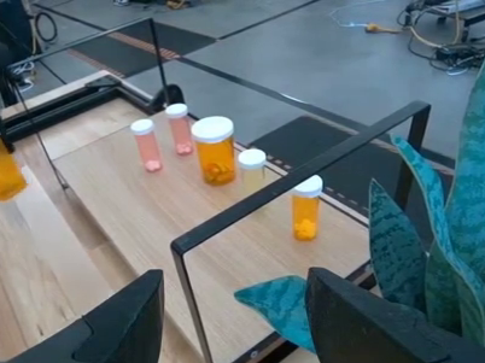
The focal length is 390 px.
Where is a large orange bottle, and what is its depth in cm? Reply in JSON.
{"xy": [214, 150], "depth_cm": 41.6}
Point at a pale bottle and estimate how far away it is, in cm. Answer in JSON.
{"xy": [252, 165], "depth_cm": 38.1}
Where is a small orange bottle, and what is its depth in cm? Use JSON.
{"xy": [304, 206], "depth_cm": 34.9}
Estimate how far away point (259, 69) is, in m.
2.97
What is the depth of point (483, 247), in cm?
20.4
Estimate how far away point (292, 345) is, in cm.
33.7
